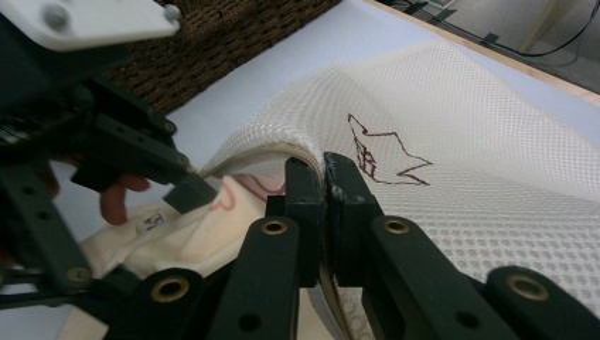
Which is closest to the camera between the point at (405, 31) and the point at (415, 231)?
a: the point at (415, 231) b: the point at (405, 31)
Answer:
a
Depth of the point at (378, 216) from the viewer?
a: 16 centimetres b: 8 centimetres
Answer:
b
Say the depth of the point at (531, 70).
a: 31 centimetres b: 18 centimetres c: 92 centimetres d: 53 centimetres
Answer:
a
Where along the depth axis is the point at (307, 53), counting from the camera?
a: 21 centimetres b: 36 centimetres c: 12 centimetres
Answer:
b
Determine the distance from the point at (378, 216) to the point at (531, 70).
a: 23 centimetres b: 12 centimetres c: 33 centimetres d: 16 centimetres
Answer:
c
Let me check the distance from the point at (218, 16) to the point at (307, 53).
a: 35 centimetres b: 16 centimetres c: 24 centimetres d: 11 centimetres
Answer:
d
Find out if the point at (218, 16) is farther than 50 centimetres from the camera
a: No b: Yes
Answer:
a
